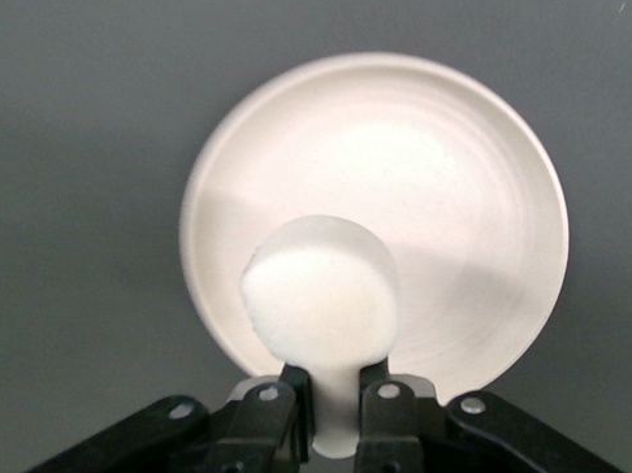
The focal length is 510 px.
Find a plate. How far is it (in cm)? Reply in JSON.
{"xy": [392, 143], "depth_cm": 27.0}
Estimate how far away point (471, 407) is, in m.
0.111
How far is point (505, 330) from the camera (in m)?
0.290
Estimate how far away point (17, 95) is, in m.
0.273
